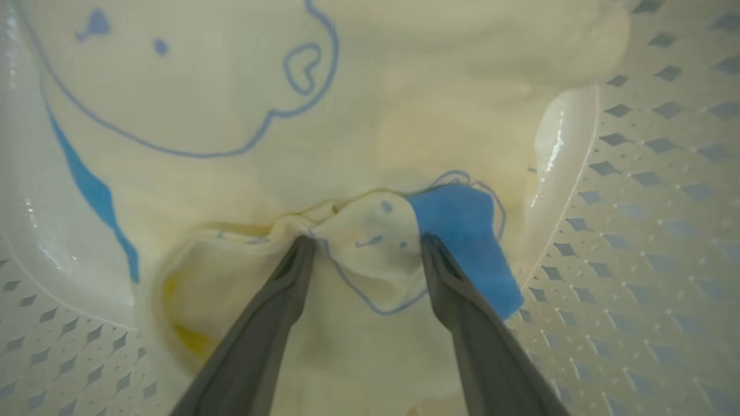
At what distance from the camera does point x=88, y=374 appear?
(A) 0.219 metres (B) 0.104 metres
(B)
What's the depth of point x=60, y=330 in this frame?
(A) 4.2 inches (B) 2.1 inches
(A)
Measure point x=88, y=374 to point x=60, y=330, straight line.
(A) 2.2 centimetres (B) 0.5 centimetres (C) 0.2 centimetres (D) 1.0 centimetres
(A)
